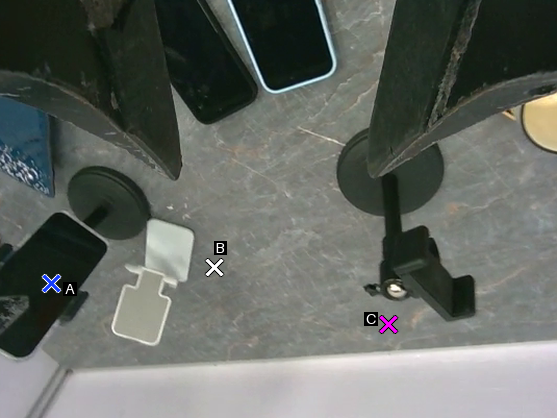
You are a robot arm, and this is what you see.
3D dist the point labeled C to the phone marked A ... 0.456m
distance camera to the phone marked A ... 0.388m
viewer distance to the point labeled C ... 0.610m
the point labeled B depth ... 0.595m
